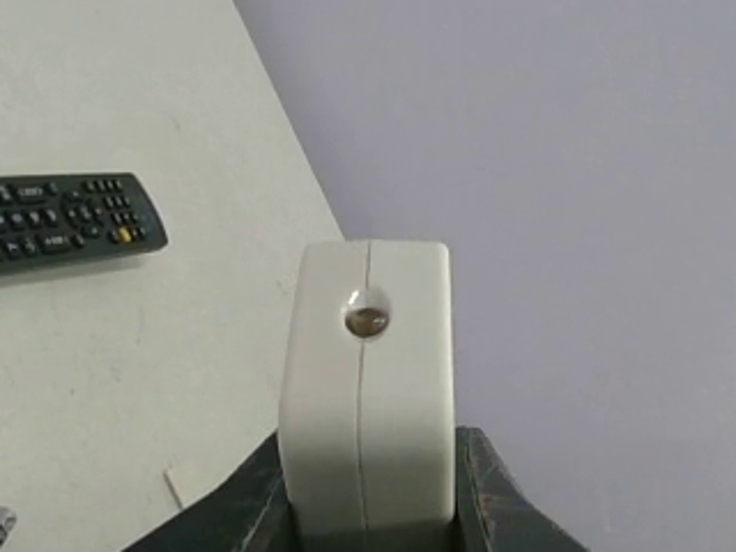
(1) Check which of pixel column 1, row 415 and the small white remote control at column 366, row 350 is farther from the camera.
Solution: pixel column 1, row 415
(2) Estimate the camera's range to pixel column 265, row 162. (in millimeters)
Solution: approx. 783 mm
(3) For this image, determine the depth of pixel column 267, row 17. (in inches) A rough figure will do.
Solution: approx. 37 in
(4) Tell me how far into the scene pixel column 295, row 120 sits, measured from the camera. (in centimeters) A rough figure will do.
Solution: approx. 93 cm
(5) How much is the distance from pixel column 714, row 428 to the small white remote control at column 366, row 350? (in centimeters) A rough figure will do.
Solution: approx. 77 cm
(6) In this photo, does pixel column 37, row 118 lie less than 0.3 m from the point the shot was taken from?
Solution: no
